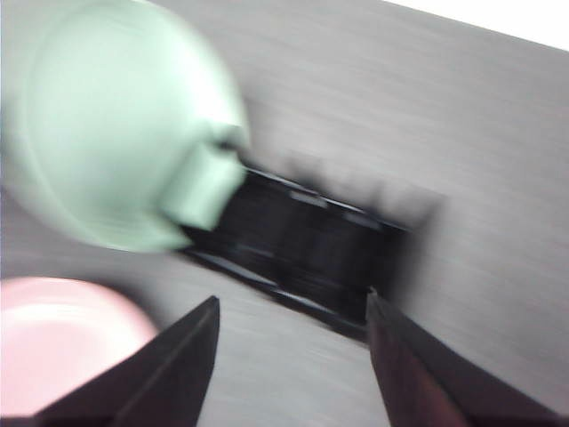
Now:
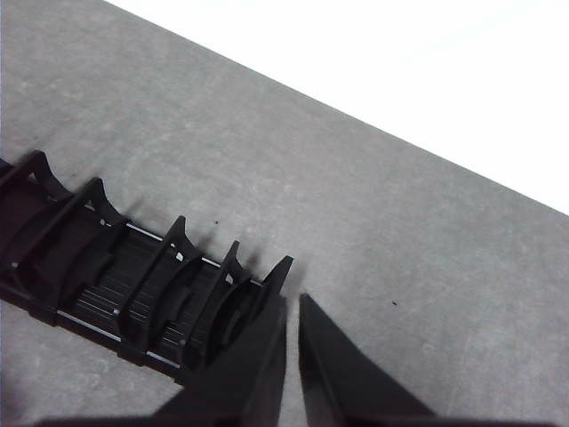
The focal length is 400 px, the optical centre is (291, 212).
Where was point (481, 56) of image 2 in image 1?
out of view
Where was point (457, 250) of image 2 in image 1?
out of view
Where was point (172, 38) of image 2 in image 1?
out of view
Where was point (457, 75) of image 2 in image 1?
out of view
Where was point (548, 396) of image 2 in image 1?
out of view
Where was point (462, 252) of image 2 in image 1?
out of view
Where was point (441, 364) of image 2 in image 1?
out of view
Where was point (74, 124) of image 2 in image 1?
hidden
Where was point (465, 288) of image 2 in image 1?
out of view
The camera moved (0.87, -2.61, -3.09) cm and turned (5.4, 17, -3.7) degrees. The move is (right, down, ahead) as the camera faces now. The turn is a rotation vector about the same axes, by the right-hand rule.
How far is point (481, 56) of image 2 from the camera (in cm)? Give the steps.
Match in image 1: out of view, so can't triangulate
Depth by eye: about 52.6 cm
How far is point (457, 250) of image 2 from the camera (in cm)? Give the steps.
Match in image 1: out of view, so can't triangulate
Depth by eye: about 53.3 cm
